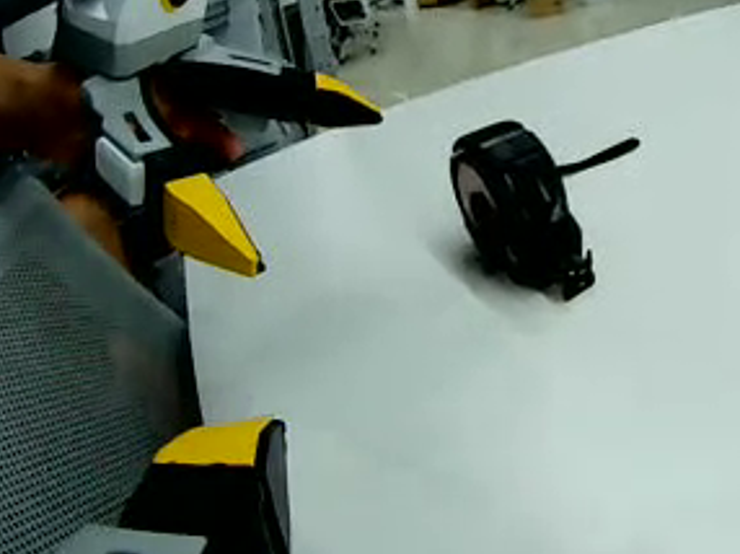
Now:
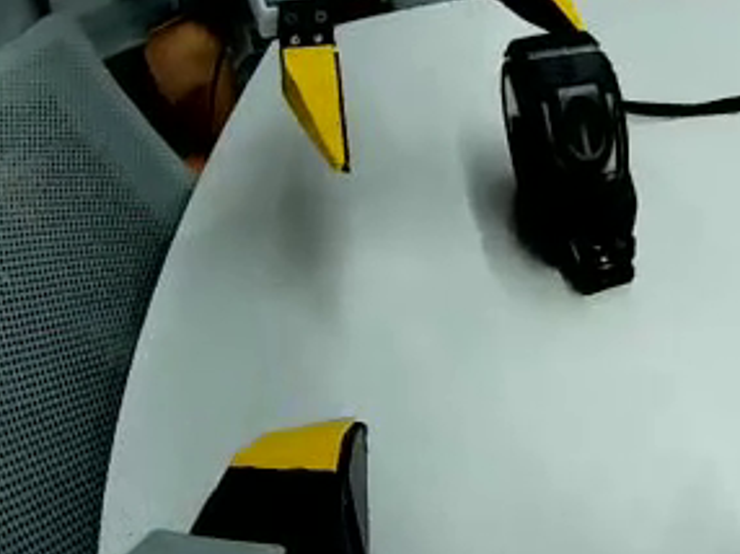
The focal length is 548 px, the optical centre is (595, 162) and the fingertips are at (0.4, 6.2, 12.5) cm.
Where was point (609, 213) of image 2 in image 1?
[564, 242]
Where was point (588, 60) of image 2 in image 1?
[524, 138]
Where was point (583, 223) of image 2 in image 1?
[552, 252]
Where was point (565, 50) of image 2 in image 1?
[506, 135]
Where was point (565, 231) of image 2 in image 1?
[541, 261]
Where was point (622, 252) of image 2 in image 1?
[583, 264]
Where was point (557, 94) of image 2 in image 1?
[515, 164]
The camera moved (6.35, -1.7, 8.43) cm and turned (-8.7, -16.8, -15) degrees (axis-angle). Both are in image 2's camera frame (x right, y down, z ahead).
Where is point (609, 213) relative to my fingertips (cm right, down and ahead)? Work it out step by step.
Same point in image 1: (564, 242)
Lens distortion: small
Without the rotation = (564, 242) rotated by (8.7, 16.8, 15) degrees = (716, 170)
Parallax in x = 716 - 609 = 107 px
Pixels from centre = 716 - 595 = 121 px
Depth = (focal length * move right - pixels from centre * move ahead) / parallax = (548 * 6.35 - 121 * 8.43) / 107 = (3479.8 - 1020.03) / 107 = 2459.77 / 107 = 23.0 cm
Right of the camera = (x - centre x) * depth / focal length = (609 - 595) * 23.0 / 548 = 0.6 cm
Down from the camera = (y - centre y) * depth / focal length = (213 - 162) * 23.0 / 548 = 2.1 cm
Offset = (right, down, depth) - fingertips = (0.6, 2.1, 23.0) - (0.4, 6.2, 12.5) = (0.2, -4.1, 10.5) cm
If I closed now, would that point be between the fingertips? no
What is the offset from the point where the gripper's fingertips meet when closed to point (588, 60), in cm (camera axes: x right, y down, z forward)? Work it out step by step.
Same point in image 1: (524, 138)
Lens distortion: small
Without the rotation = (524, 138) rotated by (8.7, 16.8, 15) degrees = (705, 57)
Parallax in x = 705 - 588 = 117 px
Pixels from centre = 705 - 595 = 110 px
Depth = (focal length * move right - pixels from centre * move ahead) / parallax = (548 * 6.35 - 110 * 8.43) / 117 = (3479.8 - 927.3) / 117 = 2552.5 / 117 = 21.8 cm
Right of the camera = (x - centre x) * depth / focal length = (588 - 595) * 21.8 / 548 = -0.3 cm
Down from the camera = (y - centre y) * depth / focal length = (60 - 162) * 21.8 / 548 = -4.1 cm
Offset = (right, down, depth) - fingertips = (-0.3, -4.1, 21.8) - (0.4, 6.2, 12.5) = (-0.7, -10.3, 9.3) cm
If I closed now, would that point be between the fingertips? no
